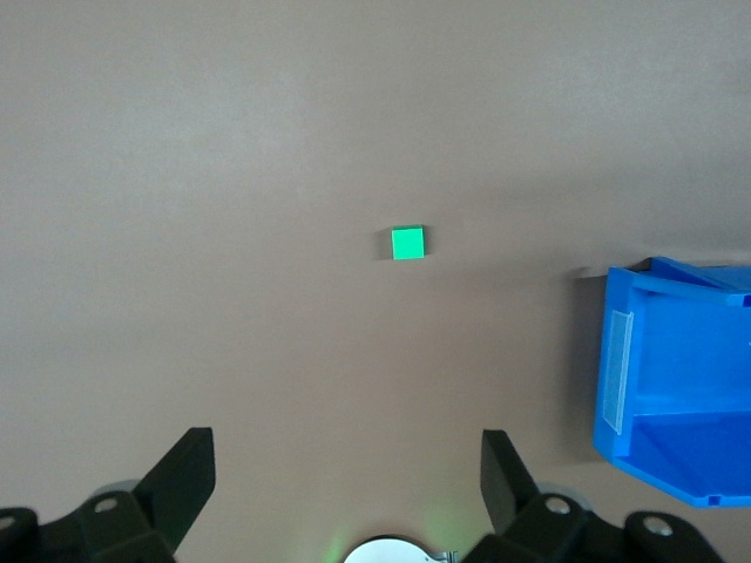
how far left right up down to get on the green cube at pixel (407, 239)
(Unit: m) right 0.043 m, up 0.084 m
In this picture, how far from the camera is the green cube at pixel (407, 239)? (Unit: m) approx. 0.535 m
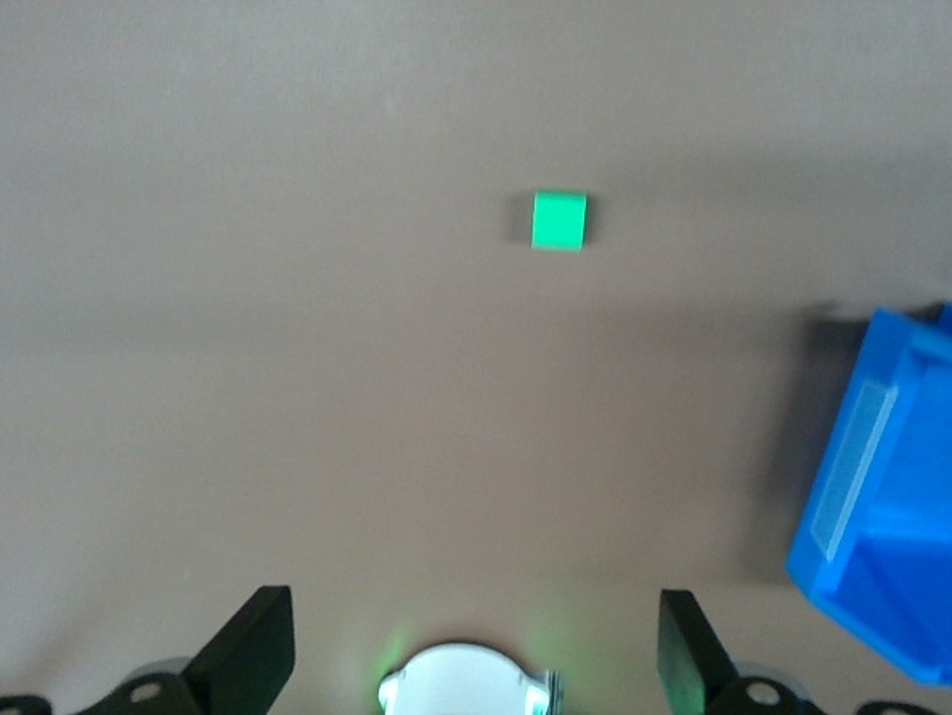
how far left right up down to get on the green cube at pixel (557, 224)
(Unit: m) right 0.037 m, up 0.156 m
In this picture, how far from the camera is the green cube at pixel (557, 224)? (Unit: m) approx. 0.437 m
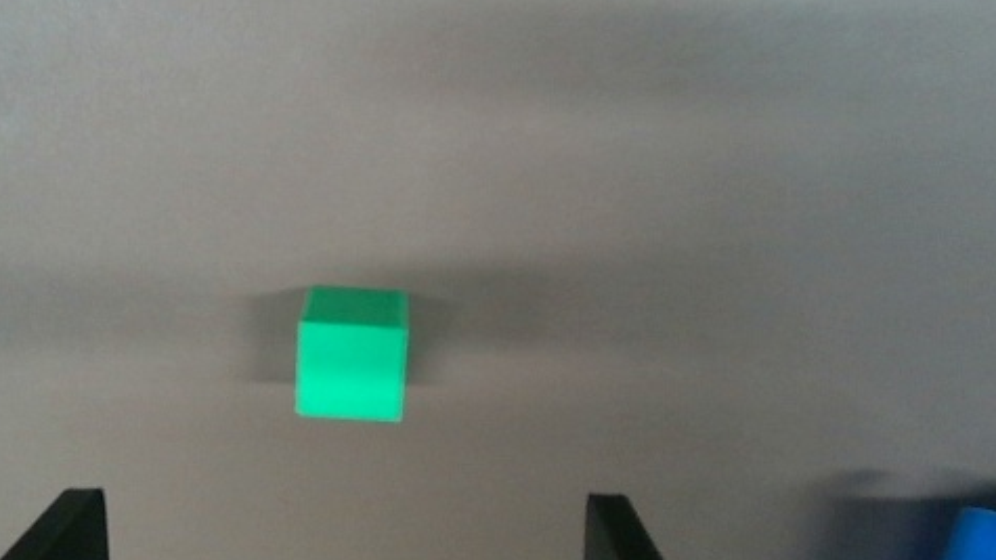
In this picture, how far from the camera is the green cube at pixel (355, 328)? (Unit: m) approx. 0.256 m
